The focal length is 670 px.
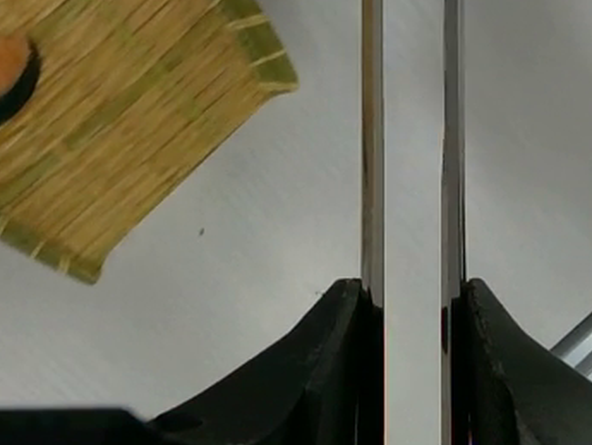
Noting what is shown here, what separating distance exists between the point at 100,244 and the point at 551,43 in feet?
0.78

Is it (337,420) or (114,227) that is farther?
(114,227)

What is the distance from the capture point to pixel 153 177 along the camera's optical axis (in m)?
0.30

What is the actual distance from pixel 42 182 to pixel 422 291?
18.4 centimetres

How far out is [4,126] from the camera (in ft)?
0.98

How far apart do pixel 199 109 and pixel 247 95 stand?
0.02 metres

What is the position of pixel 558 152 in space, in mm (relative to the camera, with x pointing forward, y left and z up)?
(339, -139, 37)

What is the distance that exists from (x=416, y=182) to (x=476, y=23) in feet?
0.28

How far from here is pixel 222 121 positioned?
0.30 m

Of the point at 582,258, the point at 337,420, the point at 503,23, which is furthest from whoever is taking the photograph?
the point at 582,258

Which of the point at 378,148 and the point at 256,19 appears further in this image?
the point at 378,148

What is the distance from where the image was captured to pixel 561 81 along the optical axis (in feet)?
1.09

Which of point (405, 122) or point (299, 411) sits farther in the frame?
point (405, 122)

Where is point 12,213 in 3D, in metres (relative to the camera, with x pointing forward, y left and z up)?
(0.292, 0.113, 0.004)

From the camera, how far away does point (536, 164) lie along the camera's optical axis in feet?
1.11

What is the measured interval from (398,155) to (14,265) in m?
0.18

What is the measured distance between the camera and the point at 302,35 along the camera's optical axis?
319mm

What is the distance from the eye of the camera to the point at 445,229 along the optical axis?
336 mm

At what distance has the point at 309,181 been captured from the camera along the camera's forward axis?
0.33 m

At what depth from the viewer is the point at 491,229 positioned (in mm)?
342

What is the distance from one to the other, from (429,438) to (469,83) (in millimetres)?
190

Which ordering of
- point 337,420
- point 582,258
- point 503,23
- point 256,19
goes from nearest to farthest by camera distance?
point 337,420 → point 256,19 → point 503,23 → point 582,258

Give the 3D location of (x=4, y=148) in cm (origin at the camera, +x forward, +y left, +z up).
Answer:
(29.7, 11.8, 3.1)
